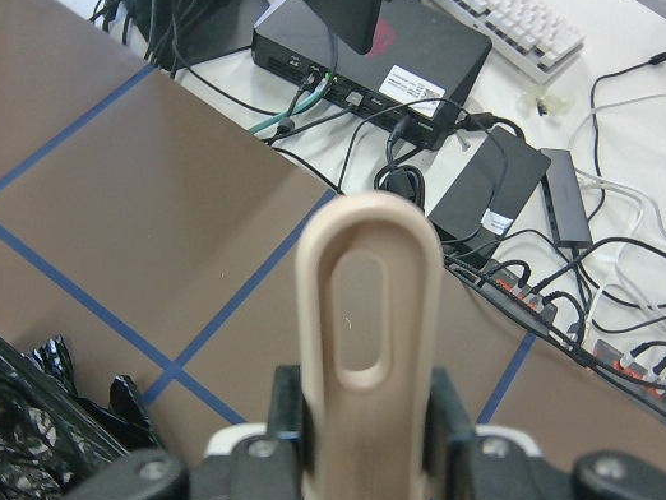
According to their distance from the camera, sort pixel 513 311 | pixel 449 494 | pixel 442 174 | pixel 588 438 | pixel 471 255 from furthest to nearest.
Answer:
pixel 442 174, pixel 471 255, pixel 513 311, pixel 588 438, pixel 449 494

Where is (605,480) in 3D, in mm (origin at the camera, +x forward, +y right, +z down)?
(100, 46, 39)

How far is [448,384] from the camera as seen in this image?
0.469 feet

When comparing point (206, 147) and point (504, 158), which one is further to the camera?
point (504, 158)

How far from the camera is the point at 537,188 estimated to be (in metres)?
0.755

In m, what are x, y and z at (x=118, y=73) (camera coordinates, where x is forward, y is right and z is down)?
(0.654, -0.238, -0.196)

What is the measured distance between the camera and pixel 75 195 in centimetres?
56.6

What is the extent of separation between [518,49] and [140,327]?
25.20 inches

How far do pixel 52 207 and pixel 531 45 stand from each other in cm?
65.9

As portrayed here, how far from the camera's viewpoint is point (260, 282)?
0.559 m

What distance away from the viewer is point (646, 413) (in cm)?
57.5

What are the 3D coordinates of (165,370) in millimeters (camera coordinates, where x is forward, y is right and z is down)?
(498, -144, 103)

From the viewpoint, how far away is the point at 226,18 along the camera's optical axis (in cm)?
79.0

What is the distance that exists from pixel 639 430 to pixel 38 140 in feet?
2.141

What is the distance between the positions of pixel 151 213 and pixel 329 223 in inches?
18.79

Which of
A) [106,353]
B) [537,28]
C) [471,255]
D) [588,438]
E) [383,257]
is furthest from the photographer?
[537,28]

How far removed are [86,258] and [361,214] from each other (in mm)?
468

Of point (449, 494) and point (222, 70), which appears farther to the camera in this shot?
point (222, 70)

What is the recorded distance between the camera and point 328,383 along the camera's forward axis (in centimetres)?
15.2

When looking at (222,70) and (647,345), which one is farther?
(222,70)

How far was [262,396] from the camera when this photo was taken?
50.5cm

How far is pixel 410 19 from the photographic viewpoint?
801mm

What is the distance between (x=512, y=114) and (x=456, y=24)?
144 millimetres
